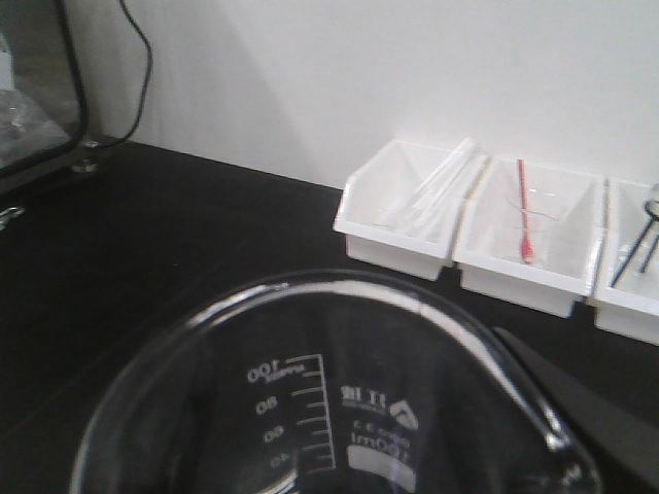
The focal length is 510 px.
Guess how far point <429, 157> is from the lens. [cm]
82.6 cm
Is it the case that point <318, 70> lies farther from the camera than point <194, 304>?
Yep
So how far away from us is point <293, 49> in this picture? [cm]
86.0 cm
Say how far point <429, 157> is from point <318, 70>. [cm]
23.8 cm
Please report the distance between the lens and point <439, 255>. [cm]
63.3 cm
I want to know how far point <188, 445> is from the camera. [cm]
11.1 cm
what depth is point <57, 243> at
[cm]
74.3 cm
